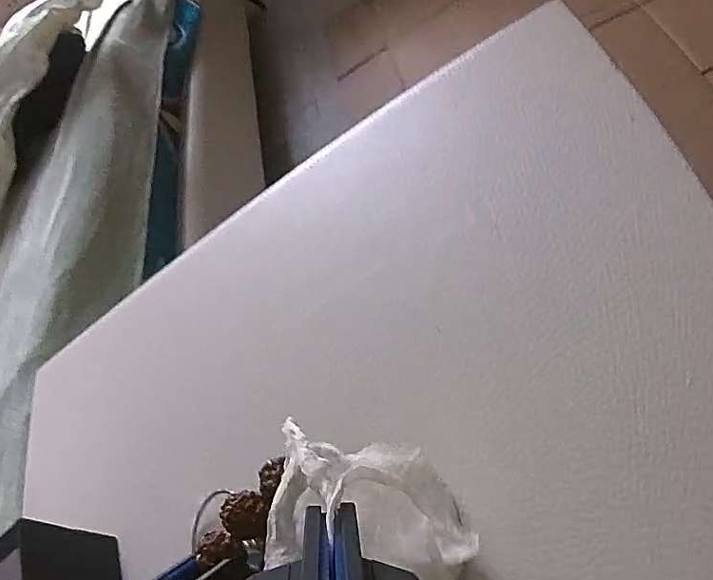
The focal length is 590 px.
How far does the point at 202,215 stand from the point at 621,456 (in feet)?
2.252

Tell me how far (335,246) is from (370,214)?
0.85 inches

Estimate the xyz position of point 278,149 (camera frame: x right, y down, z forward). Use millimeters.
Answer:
(-157, -291, 1173)

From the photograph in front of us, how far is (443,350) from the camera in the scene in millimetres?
205

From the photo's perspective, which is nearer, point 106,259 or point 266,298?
point 266,298

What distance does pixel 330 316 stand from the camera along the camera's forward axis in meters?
0.246

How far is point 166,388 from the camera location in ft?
0.985

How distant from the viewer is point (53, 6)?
71.2cm

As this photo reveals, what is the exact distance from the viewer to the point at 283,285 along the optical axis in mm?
273

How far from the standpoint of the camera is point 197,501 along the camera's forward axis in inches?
9.86

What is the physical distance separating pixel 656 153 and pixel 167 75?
0.878 meters

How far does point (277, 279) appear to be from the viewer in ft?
0.913

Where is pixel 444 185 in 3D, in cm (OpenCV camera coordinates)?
(3.6, -4.3, 23.6)

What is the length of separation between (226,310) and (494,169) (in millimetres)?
151

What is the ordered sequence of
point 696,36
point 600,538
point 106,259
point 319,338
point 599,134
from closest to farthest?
point 600,538
point 599,134
point 319,338
point 106,259
point 696,36

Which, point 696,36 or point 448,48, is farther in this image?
point 448,48

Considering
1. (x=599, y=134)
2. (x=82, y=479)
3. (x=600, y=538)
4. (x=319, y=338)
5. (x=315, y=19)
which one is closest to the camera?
(x=600, y=538)

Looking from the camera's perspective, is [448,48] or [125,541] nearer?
[125,541]

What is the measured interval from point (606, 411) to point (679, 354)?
28 mm

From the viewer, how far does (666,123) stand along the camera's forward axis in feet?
2.206

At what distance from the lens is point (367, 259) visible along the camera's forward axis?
0.809 feet

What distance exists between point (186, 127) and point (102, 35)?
0.222 m

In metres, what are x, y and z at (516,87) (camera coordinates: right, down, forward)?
(0.068, -0.087, 0.232)
